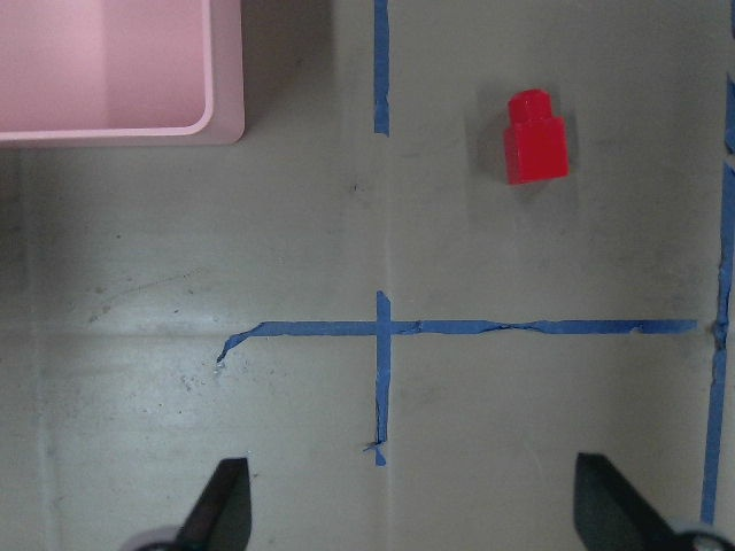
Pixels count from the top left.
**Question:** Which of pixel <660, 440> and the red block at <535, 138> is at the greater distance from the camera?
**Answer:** pixel <660, 440>

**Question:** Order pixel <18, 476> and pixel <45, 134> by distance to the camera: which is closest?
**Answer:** pixel <45, 134>

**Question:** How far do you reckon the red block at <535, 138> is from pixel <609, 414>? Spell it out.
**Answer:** twenty centimetres

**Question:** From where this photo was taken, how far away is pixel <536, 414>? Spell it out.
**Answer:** thirty-eight centimetres

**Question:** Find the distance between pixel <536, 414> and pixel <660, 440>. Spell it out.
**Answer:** nine centimetres

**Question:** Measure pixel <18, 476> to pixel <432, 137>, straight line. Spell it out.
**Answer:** thirty-nine centimetres

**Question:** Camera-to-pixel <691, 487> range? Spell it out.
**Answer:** thirty-nine centimetres

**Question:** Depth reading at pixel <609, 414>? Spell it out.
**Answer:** thirty-eight centimetres

